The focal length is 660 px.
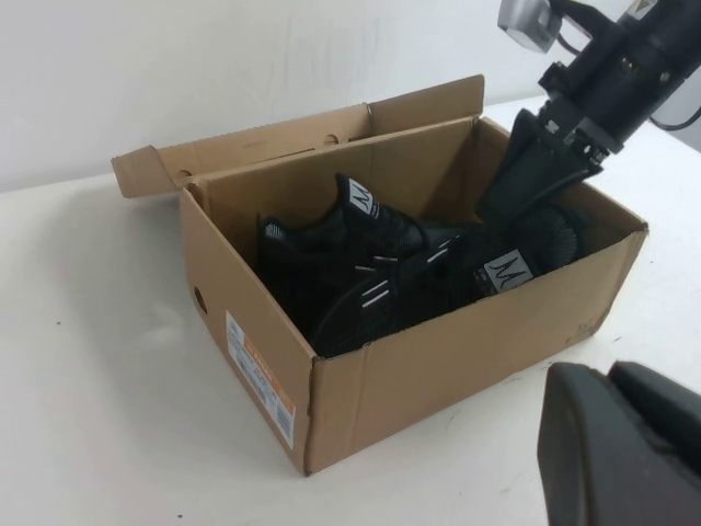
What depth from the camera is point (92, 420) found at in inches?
19.71

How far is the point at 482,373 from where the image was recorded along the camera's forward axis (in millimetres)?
536

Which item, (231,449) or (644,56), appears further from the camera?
(231,449)

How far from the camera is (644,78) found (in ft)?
1.375

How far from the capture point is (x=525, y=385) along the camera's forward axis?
572 mm

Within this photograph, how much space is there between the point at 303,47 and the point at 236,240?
31.7 centimetres

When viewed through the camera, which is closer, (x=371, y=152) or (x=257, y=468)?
(x=257, y=468)

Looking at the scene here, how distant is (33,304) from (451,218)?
42.9 centimetres

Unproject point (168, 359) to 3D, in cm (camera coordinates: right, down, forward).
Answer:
(-14.7, 6.8, 55.2)

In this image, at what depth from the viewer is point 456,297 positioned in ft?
1.988

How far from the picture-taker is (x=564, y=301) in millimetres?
537

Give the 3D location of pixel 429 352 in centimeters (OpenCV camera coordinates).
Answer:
(5.9, 5.2, 46.4)

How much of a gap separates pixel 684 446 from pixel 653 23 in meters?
0.401

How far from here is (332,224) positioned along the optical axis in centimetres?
57.1

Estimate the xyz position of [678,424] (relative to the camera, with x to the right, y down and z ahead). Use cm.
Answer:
(4.3, 1.9, 8.7)

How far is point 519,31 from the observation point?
0.427 m

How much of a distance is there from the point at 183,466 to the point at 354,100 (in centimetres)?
55.0

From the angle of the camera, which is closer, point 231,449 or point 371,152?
point 231,449

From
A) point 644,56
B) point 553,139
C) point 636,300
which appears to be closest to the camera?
point 644,56

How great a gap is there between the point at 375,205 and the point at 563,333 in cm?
19.8

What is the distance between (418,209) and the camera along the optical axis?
0.704m

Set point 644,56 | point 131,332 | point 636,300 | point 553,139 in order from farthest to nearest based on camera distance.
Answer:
point 636,300 → point 131,332 → point 553,139 → point 644,56

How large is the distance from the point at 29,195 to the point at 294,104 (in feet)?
1.056
